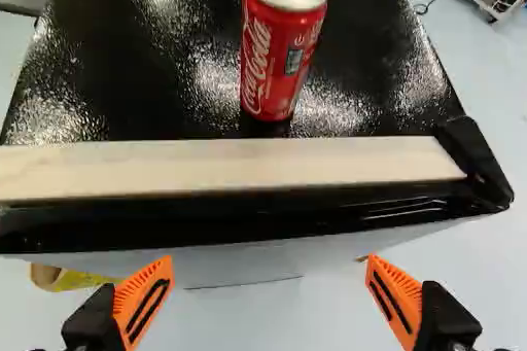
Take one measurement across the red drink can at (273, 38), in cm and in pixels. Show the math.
Actual size ≈ 5.5 cm
Endpoints: (240, 34), (315, 44)
Size in pixels = √((315 - 240)² + (44 - 34)²) = 76 px
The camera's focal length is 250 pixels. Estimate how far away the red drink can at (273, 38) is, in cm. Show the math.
Depth = focal length × actual size / size in pixels = 250 × 5.5 / 76 = 18.1 cm
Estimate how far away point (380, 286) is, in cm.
16.0
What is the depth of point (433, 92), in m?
0.290
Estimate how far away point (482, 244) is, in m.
1.176
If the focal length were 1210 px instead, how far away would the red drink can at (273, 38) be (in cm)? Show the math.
Depth = focal length × actual size / size in pixels = 1210 × 5.5 / 76 = 87.6 cm
